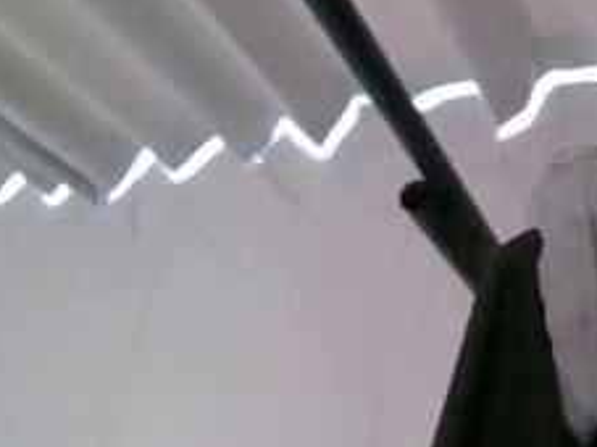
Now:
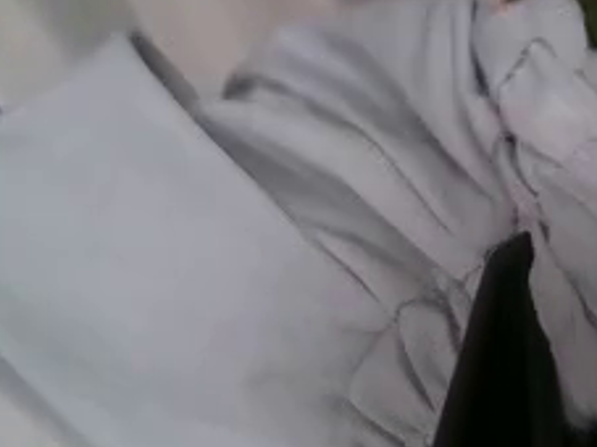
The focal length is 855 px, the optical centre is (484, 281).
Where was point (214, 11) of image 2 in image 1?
out of view
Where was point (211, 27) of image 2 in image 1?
out of view
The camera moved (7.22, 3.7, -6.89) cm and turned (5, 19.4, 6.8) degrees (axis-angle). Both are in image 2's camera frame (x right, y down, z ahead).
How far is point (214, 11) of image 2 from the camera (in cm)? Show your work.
In image 1: out of view, so can't triangulate
Estimated depth ≈ 134.8 cm
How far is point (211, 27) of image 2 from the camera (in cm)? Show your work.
In image 1: out of view, so can't triangulate
Estimated depth ≈ 137.5 cm
